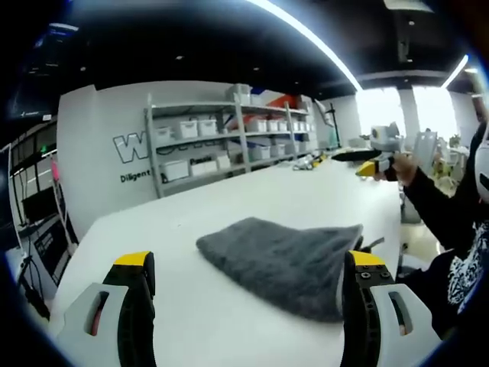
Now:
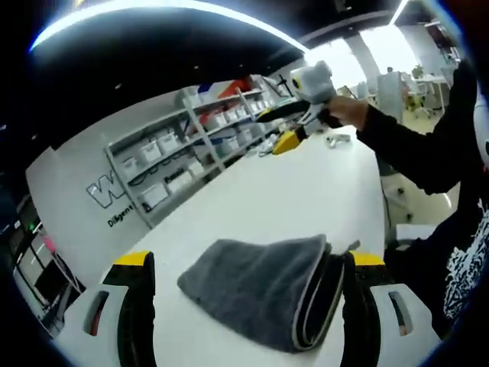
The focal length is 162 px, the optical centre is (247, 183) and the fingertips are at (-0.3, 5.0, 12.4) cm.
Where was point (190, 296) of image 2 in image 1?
[211, 257]
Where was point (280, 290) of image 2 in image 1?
[319, 259]
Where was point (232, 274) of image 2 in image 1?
[264, 245]
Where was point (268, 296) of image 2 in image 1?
[305, 263]
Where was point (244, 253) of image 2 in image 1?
[278, 231]
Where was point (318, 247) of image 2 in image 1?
[355, 234]
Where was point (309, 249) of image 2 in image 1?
[347, 235]
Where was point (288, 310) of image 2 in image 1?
[328, 276]
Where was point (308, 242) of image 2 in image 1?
[345, 230]
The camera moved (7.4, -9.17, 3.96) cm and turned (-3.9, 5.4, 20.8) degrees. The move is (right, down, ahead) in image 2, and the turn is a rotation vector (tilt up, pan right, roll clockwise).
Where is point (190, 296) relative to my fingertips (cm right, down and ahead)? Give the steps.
Same point in image 1: (211, 257)
Lens distortion: too large to triangulate
Estimated depth ≈ 26.9 cm
Right of the camera ≈ -12.2 cm
Down from the camera ≈ 24.2 cm
From the fingertips = (right, down, depth) - fingertips = (-12.2, 24.2, 26.9) - (-0.3, 5.0, 12.4) = (-11.9, 19.2, 14.5) cm
Would the fingertips close on that exact spot? no
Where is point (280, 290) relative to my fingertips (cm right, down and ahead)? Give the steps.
Same point in image 1: (319, 259)
Lens distortion: too large to triangulate
Estimated depth ≈ 19.0 cm
Right of the camera ≈ 4.8 cm
Down from the camera ≈ 15.3 cm
From the fingertips = (right, down, depth) - fingertips = (4.8, 15.3, 19.0) - (-0.3, 5.0, 12.4) = (5.1, 10.3, 6.6) cm
Would the fingertips close on that exact spot? no
